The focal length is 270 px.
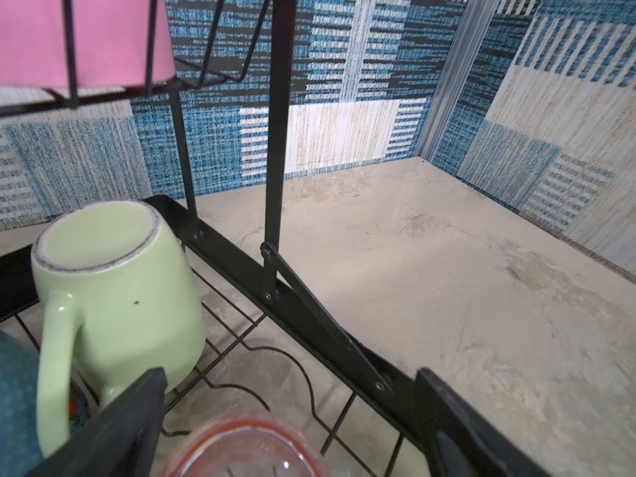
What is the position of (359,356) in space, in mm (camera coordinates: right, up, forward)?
(26, -72, 181)

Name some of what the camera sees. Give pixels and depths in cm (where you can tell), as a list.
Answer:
- pale-green mug (115, 284): 11.2 cm
- clear-pink cup (243, 446)

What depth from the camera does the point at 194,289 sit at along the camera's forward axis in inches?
6.29

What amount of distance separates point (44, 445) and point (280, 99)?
17.7 cm

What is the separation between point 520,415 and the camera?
0.231m

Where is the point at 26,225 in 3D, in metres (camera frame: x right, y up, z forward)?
(-0.376, 0.015, 0.304)

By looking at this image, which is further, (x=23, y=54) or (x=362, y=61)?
(x=362, y=61)

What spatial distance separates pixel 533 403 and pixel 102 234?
12.96 inches

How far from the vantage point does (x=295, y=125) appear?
0.434 m

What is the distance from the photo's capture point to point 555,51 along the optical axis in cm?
42.5

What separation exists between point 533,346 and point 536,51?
0.418m

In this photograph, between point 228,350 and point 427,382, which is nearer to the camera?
point 427,382

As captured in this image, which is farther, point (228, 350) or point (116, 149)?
point (116, 149)

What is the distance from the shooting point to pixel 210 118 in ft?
1.174

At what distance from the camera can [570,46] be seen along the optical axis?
1.350 feet

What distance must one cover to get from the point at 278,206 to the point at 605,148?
0.497 meters

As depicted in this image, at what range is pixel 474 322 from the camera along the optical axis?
293mm

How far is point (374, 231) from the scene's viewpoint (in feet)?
1.243
